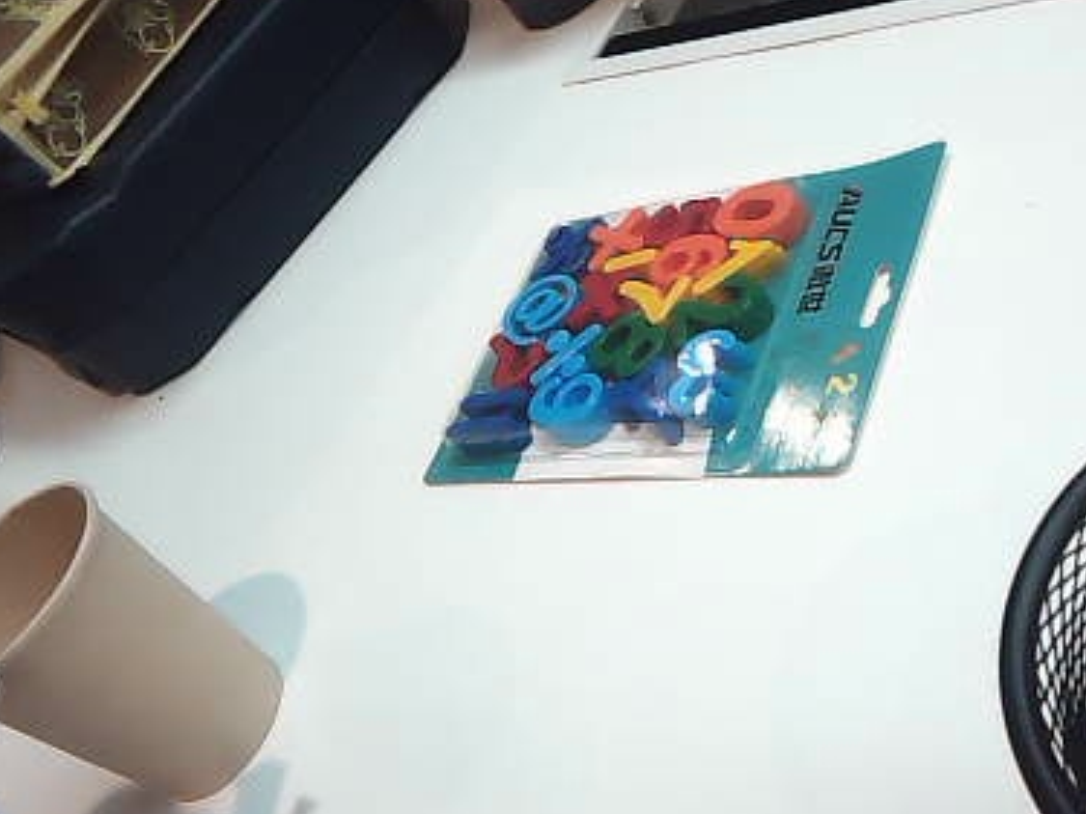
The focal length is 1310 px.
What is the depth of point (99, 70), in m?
0.650
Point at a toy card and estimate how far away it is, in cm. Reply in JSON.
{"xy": [693, 337], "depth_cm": 42.7}
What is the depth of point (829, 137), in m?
0.476
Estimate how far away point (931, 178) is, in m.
0.427
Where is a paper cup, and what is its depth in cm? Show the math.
Location: (120, 664)
Edge pixels: (57, 745), (151, 556)
Apparent size = sqrt((151 - 57)^2 + (745 - 556)^2) = 211 px
True size ≈ 6.1 cm
Distance = focal length * true size / apparent size = 1310 * 6.1 / 211 = 37.9 cm
